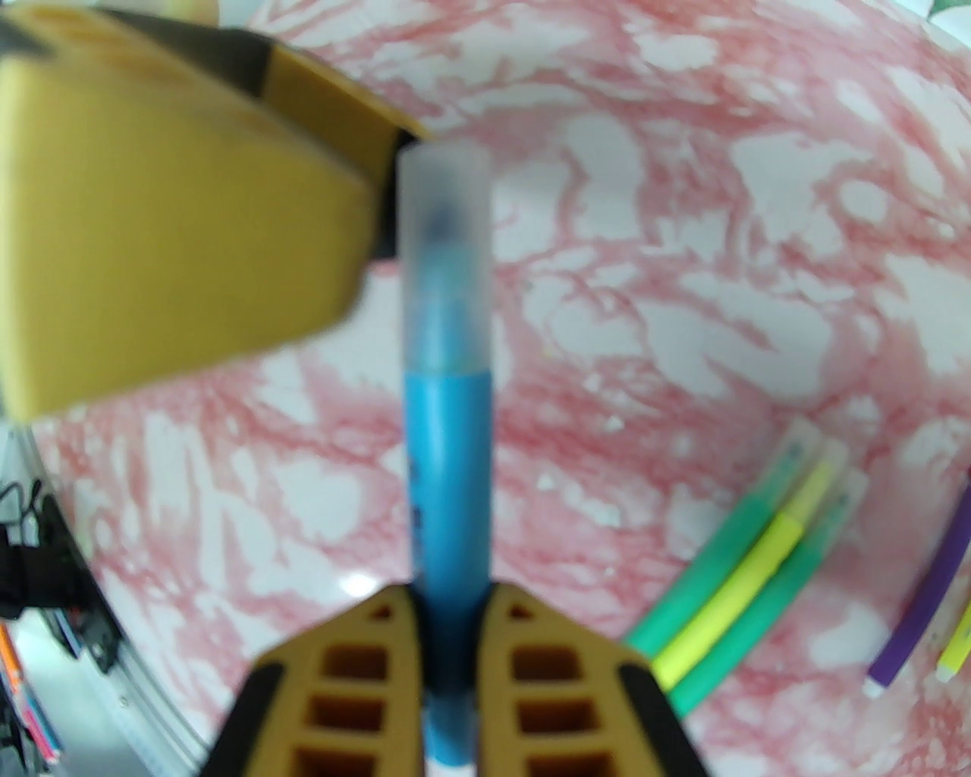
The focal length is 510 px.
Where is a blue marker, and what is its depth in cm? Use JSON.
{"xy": [443, 179], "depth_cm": 7.1}
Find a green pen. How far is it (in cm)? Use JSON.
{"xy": [726, 548], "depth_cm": 15.7}
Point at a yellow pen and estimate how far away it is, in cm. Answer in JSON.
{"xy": [793, 516], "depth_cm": 14.7}
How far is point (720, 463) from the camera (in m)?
0.17
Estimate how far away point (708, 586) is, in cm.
15.5
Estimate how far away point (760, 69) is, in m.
0.20
